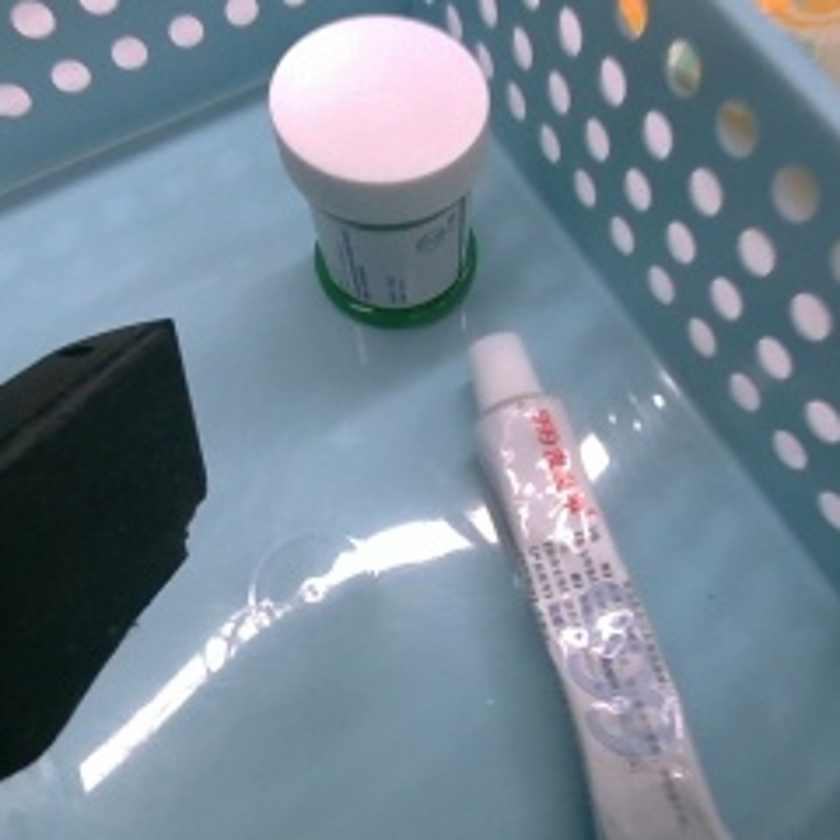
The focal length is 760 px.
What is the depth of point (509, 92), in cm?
18.6
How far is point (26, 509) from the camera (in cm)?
6.1
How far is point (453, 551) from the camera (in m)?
0.17
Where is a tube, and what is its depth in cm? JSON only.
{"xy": [575, 596], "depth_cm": 14.5}
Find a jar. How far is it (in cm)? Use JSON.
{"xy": [379, 169], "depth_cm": 13.5}
